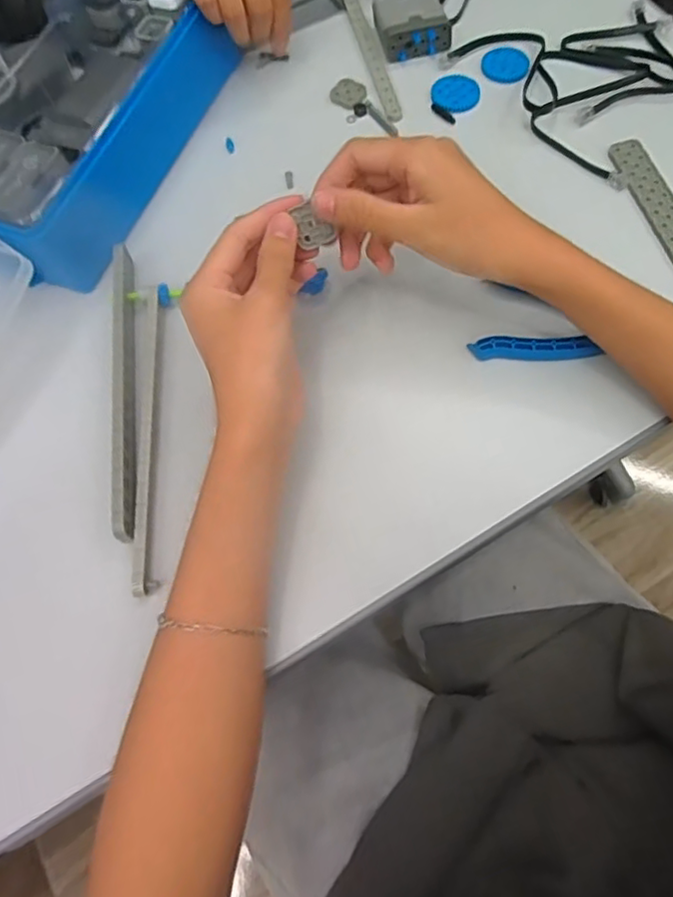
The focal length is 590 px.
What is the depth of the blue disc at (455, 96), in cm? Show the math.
Endpoints: (430, 94), (480, 94)
Real size ≈ 4.1 cm
Apparent size = 480 − 430 = 50 px
Distance = focal length × real size ÷ apparent size = 590 × 4.1 ÷ 50 = 48.4 cm
